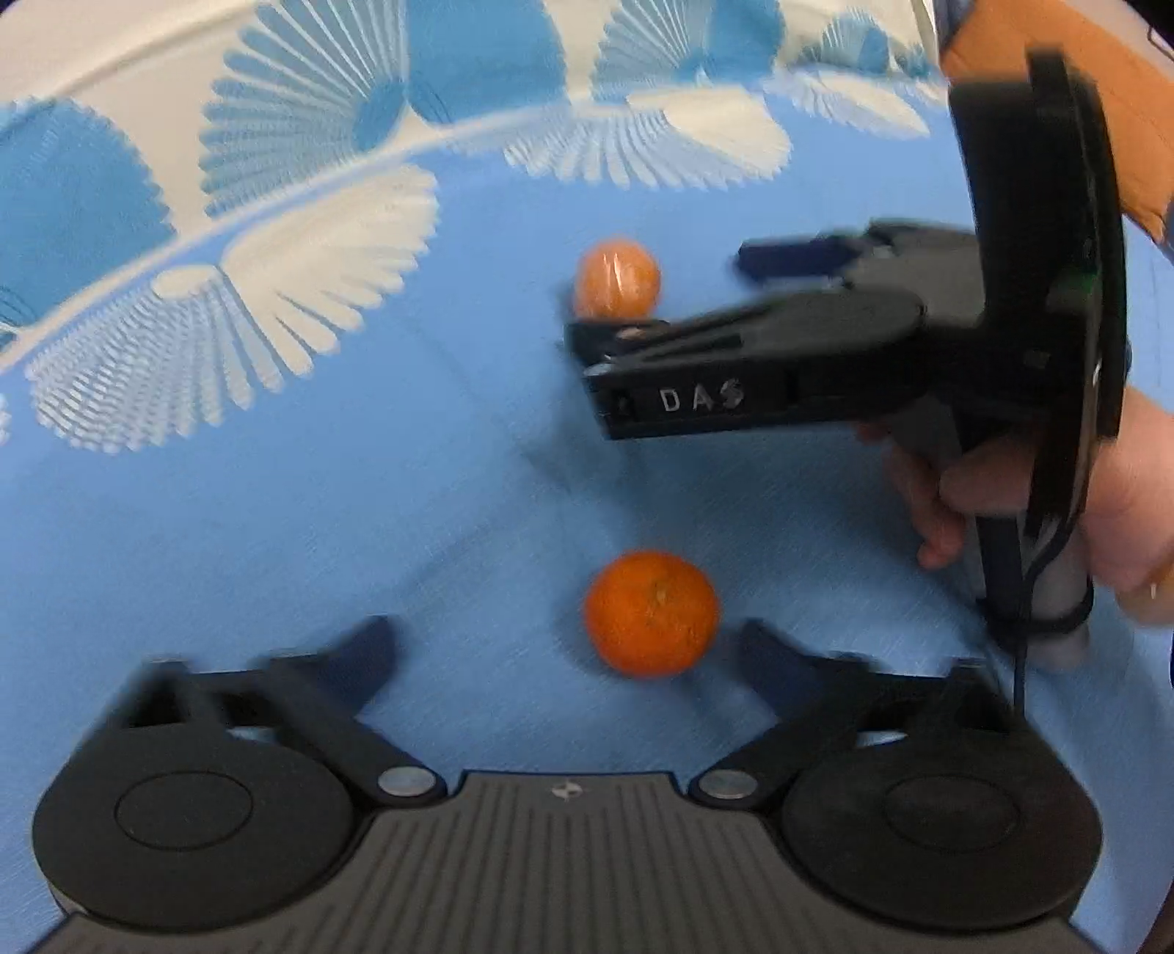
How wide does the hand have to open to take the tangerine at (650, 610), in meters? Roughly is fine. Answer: 0.04 meters, roughly.
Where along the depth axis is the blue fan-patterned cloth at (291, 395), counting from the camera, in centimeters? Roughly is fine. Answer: I'd say 19 centimeters.
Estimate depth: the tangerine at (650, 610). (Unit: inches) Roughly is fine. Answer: Roughly 5 inches.
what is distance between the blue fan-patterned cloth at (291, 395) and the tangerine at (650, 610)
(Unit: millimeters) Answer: My estimate is 156 millimeters.
